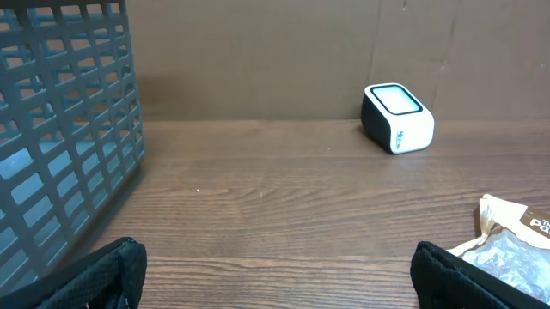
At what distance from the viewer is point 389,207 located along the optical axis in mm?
364

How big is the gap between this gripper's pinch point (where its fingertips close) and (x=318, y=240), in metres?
0.237

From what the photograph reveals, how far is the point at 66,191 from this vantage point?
25.9cm

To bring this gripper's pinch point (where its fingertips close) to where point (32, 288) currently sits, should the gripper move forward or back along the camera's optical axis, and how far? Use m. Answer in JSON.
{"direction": "back", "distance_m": 0.035}

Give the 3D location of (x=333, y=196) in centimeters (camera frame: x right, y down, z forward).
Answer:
(7.9, 5.8, 38.6)

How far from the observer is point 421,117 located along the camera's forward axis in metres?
0.470

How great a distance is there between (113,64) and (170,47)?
0.275 metres

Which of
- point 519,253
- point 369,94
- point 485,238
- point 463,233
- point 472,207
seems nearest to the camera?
point 519,253

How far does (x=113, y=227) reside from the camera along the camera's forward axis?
344 mm

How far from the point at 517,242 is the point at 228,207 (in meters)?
0.312

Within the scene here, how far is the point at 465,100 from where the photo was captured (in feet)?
1.937

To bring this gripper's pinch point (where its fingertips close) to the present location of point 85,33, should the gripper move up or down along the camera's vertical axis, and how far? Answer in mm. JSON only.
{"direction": "up", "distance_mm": 156}

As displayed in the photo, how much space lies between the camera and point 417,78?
0.574m

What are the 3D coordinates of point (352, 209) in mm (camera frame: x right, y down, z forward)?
(101, 70, 364)

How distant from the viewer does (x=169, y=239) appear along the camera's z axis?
32.5 cm

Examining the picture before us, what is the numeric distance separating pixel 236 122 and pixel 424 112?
37.0cm

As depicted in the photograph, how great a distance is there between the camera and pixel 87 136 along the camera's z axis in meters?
0.295

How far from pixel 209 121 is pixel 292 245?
0.394 m

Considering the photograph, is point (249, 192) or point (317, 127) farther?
point (317, 127)

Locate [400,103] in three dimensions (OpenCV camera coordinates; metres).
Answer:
(0.221, -0.091, 0.490)

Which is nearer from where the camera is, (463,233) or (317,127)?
(463,233)

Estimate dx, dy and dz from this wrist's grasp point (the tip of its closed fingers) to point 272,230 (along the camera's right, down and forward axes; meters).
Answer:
(-0.002, 0.056, 0.238)

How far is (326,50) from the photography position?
0.557 meters

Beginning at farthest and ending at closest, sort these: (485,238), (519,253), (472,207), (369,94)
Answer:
(369,94) > (472,207) > (485,238) > (519,253)

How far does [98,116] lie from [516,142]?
2.195ft

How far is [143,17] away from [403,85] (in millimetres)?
544

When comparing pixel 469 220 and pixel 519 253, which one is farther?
pixel 469 220
